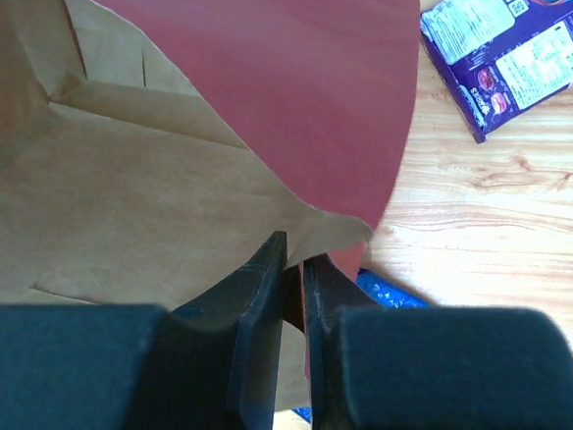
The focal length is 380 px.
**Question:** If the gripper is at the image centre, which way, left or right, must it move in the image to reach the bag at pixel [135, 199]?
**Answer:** left

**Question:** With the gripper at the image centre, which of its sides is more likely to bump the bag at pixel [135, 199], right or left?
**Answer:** left

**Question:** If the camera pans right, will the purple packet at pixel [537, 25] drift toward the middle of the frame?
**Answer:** yes

